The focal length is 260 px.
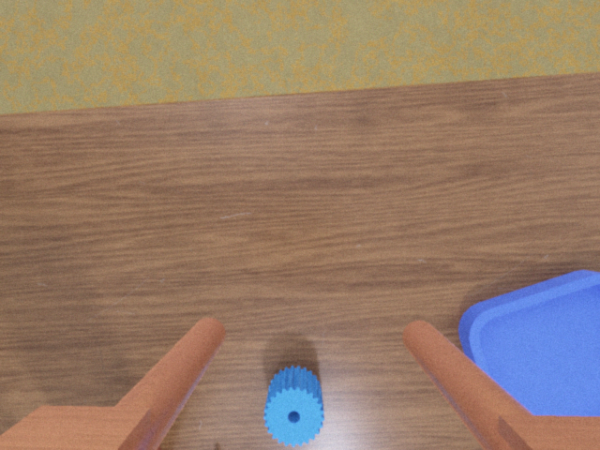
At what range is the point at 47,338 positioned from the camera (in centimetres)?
18.2

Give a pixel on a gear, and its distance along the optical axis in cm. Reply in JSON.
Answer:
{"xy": [299, 398], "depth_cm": 15.7}

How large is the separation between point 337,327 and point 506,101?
19.4 centimetres

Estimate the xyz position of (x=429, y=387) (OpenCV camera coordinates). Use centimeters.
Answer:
(9.1, 11.4, 18.0)

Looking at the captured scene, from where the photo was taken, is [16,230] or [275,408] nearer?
[275,408]

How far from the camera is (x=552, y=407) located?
17.6cm

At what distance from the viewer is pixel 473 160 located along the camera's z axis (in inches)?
6.94

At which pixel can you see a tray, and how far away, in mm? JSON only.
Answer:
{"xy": [541, 343], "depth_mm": 175}

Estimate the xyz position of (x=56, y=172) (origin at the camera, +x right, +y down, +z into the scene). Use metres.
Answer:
(-0.171, -0.037, 0.180)

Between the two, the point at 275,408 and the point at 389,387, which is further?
the point at 389,387

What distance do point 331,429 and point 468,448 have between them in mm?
97

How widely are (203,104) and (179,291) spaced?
0.132 meters

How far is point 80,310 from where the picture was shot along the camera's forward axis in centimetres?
18.2

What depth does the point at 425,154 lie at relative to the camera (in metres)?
0.177

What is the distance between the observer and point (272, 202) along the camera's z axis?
178mm

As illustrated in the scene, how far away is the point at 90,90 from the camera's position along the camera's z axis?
1123mm

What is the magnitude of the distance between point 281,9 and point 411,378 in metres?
1.401

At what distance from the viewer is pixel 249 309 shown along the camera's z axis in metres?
0.180
